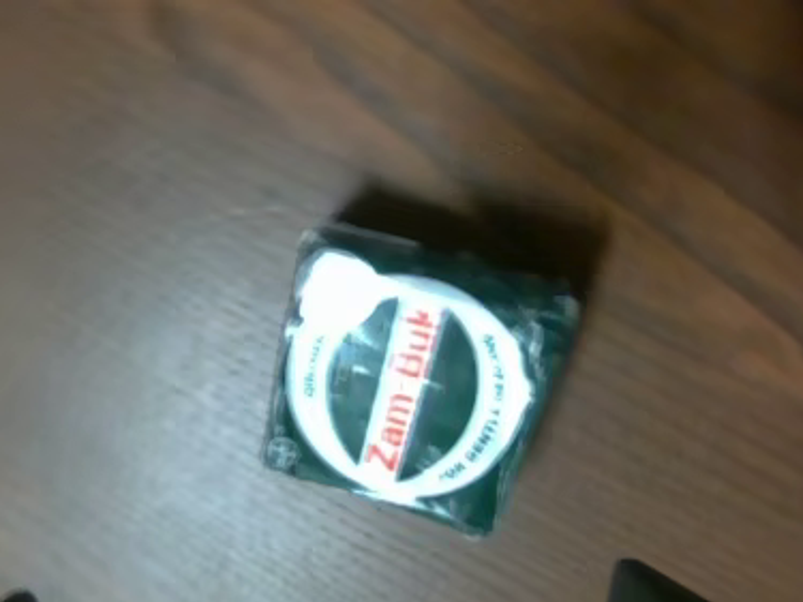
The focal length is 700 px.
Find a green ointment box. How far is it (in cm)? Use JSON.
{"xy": [429, 339], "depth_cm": 15.4}
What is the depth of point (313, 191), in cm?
17.7
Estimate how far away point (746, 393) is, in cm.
16.7
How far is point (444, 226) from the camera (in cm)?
17.1
